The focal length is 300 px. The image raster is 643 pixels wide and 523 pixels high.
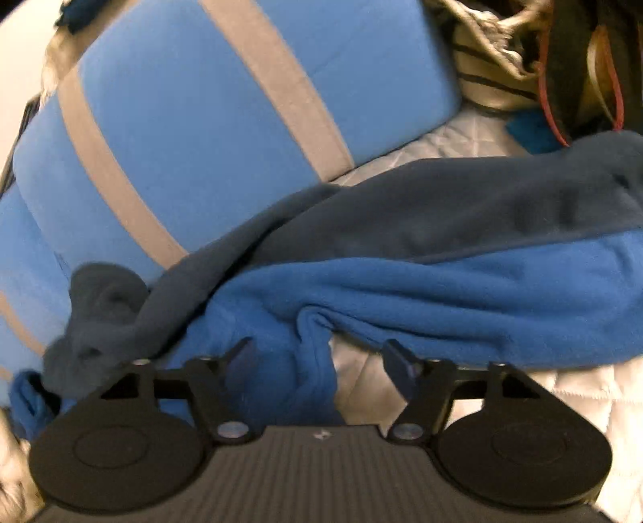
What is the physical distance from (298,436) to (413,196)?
0.188 meters

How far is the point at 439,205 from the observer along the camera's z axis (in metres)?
0.195

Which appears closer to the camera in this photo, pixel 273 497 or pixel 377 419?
pixel 273 497

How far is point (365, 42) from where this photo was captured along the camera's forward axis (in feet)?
0.716

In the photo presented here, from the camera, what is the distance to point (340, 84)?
0.794 feet

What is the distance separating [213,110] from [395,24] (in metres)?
0.202

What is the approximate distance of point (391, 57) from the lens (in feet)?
0.749

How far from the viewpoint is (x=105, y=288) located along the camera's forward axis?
0.255m

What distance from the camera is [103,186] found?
0.861 ft

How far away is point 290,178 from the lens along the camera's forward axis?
0.961 feet

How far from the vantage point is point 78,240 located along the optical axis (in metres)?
0.290

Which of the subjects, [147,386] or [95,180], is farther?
[95,180]

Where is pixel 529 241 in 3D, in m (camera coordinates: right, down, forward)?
(0.142, -0.022, 0.161)

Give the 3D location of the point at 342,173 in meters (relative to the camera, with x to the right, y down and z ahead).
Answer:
(0.025, -0.108, 0.306)

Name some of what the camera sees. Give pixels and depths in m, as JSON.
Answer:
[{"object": "two-tone blue fleece garment", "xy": [442, 290], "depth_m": 0.157}, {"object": "quilted bed", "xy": [461, 138], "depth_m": 0.277}]

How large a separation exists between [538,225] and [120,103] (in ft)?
1.299

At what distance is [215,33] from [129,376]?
295 mm

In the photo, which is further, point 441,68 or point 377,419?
point 441,68
